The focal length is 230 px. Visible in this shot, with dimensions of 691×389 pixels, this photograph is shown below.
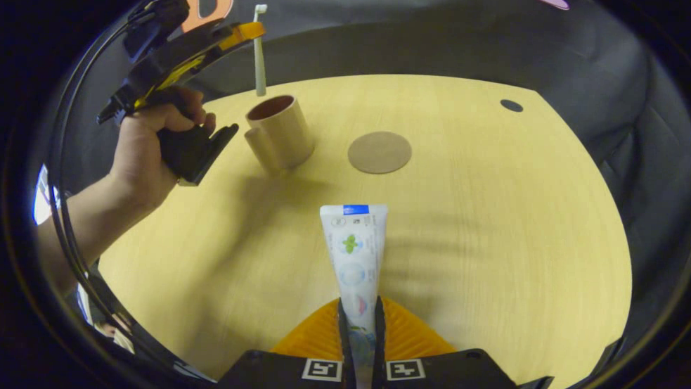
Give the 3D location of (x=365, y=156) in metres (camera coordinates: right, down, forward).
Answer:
(0.028, -0.062, 0.318)

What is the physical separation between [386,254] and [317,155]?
0.650ft

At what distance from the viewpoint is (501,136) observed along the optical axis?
0.306m

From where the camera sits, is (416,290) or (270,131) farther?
(270,131)

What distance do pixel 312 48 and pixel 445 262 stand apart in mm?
611

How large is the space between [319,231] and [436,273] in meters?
0.137

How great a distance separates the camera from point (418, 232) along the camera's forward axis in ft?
0.752

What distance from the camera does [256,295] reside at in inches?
8.36

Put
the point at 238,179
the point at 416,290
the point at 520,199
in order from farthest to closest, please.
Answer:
1. the point at 238,179
2. the point at 520,199
3. the point at 416,290

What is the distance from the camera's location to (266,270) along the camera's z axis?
23.1 centimetres

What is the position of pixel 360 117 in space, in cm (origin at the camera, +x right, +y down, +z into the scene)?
(2.6, -16.0, 39.0)

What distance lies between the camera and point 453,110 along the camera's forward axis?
1.206 feet

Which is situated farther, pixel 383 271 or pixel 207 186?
pixel 207 186

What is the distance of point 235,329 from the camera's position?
18.8 cm

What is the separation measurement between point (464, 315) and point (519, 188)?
0.200 m

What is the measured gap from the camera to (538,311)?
0.449 feet

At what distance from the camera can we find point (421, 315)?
0.173 meters
